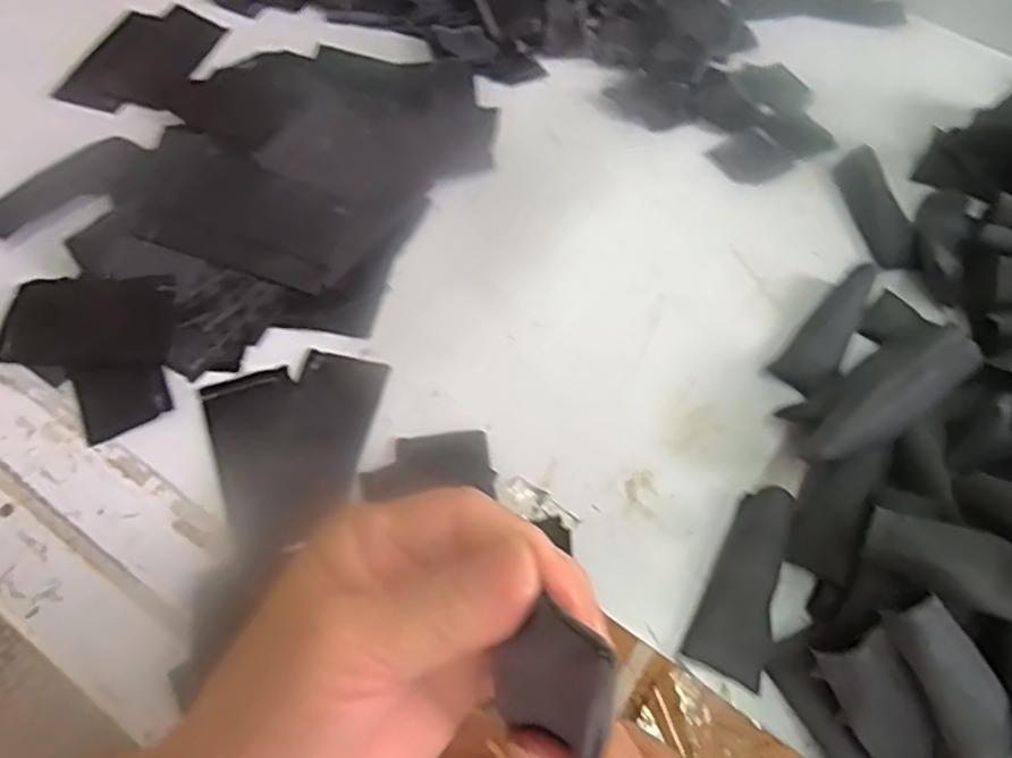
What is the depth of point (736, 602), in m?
0.380
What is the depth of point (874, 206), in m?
0.542
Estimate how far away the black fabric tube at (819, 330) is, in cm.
48.8
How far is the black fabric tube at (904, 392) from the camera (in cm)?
39.4
